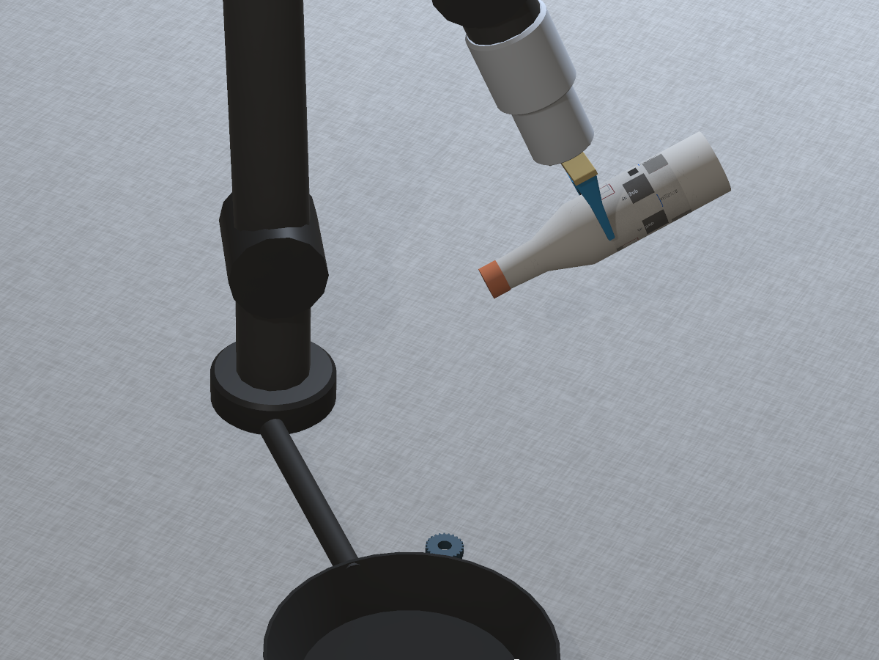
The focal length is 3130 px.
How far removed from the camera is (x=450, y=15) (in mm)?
2604

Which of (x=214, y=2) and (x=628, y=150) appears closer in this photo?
(x=628, y=150)

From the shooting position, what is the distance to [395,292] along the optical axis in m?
2.988

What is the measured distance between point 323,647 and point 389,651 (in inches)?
2.15

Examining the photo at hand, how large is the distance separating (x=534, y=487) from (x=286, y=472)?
0.233 m

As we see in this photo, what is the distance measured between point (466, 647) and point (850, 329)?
1.930 feet

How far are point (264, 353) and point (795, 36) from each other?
2.893ft

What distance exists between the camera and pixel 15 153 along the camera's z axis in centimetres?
316.0

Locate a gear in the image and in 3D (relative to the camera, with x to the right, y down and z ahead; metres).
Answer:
[445, 543], at (0.005, 0.183, 2.687)

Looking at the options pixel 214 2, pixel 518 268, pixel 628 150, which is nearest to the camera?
pixel 518 268

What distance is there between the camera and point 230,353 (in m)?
2.846

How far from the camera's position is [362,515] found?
2724mm

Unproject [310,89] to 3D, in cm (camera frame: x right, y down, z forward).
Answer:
(-13.4, -25.2, 327.4)

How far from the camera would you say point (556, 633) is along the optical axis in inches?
100.10

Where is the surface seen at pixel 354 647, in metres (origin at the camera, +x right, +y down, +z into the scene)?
(-0.070, 0.261, 2.582)

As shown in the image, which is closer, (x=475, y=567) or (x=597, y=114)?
(x=475, y=567)

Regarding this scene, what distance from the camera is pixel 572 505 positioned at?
107.98 inches

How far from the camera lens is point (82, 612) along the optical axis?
261.2 centimetres
